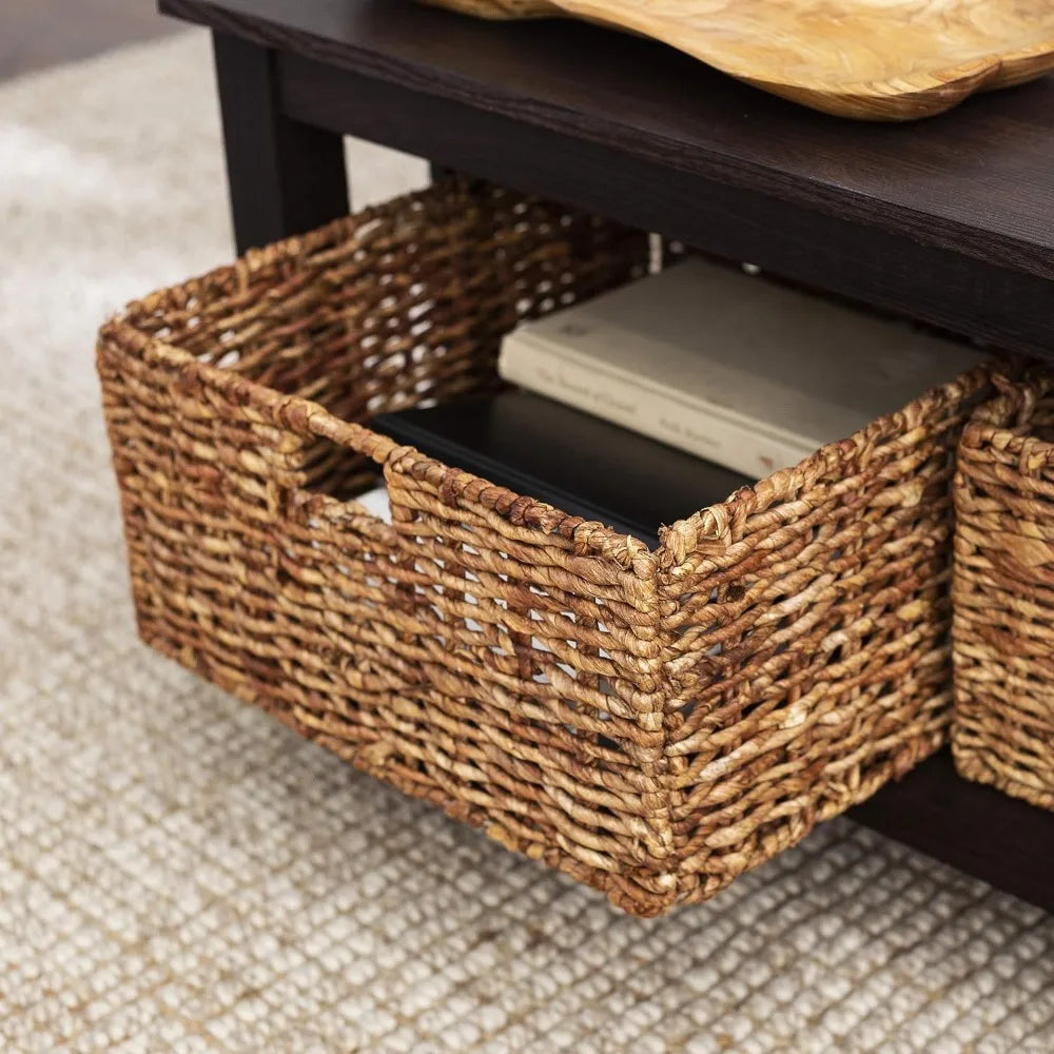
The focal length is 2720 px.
<question>What's the distance between the woven wicker basket located at column 522, row 585 and pixel column 12, row 693? Answer in m. Reply in plain English.</question>
<answer>Around 0.50m.</answer>
<question>If I'm looking through this camera, how far away is the white hardcover book located at column 726, row 364? Answer in m. Reply in plain English.</question>
<answer>Roughly 1.44m from the viewpoint.</answer>
<question>Between the woven wicker basket located at column 522, row 585 and pixel column 435, row 285, which is at greater depth? Reply in plain English.</question>
<answer>Probably pixel column 435, row 285.</answer>
<question>Identify whichever of pixel column 12, row 693 and pixel column 862, row 694 lies farther from the camera. Reply in plain English.</question>
<answer>Pixel column 12, row 693 is deeper.</answer>
<question>How far is it from the black book located at column 566, row 459 over to the white hardcover book located at column 726, row 364? Answer in m. Reply in plain English.</question>
<answer>Around 0.11m.</answer>
<question>Depth to the black book located at column 566, row 459, please. Answer in m. Reply in plain English.</question>
<answer>1.39m from the camera.</answer>
<question>Taking depth into account, what's the distance between pixel column 435, row 285 and pixel column 862, row 694? Answer in m. Reply in plain English.</question>
<answer>The distance is about 0.38m.</answer>
